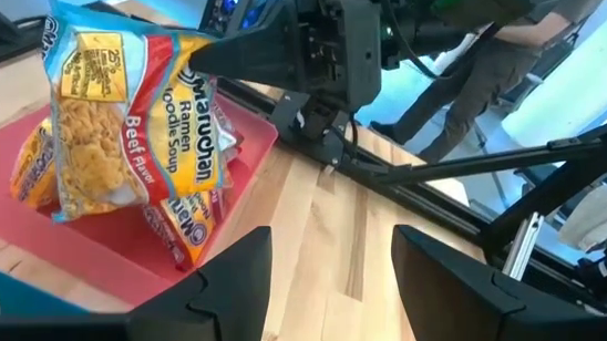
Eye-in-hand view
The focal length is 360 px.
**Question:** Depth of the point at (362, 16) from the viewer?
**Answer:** 7.1 in

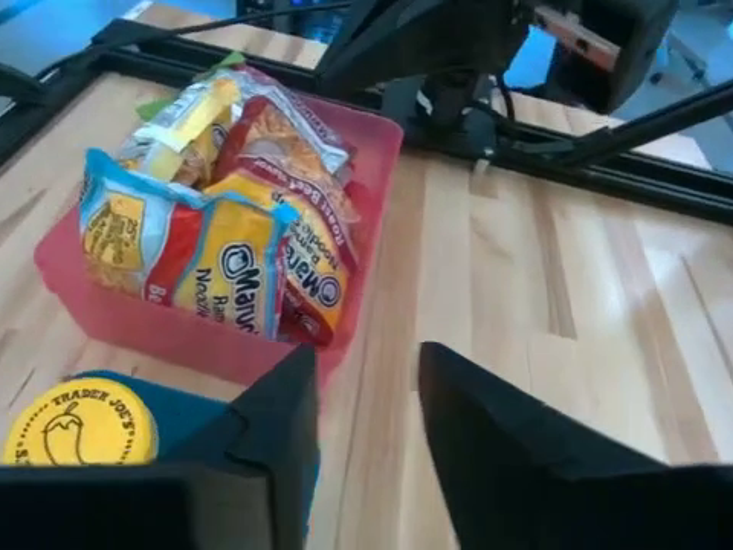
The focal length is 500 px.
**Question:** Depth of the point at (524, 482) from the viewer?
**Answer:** 2.5 in

